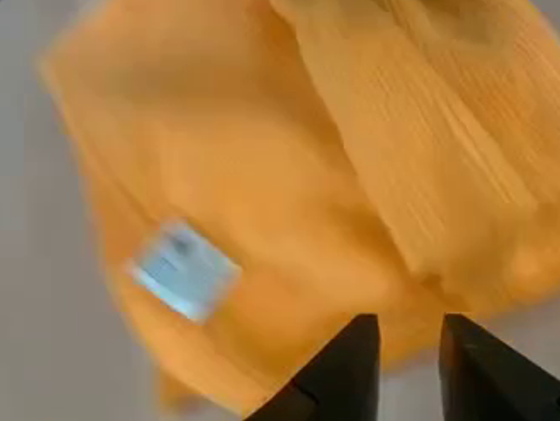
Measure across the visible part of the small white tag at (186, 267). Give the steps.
True span ~ 2.1 cm
Opposite edges: (160, 301), (208, 241)
Span in pixels = sqrt((208 - 160)**2 + (301 - 241)**2) = 77 px
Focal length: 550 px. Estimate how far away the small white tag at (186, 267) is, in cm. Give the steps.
Distance from the camera = focal length * true span / span in pixels = 550 * 2.1 / 77 = 15.0 cm
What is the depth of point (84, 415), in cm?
17.0
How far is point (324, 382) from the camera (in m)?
0.073
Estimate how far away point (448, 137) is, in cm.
13.4
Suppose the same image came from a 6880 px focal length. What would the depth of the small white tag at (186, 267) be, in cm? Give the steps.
Distance from the camera = focal length * true span / span in pixels = 6880 * 2.1 / 77 = 187.6 cm
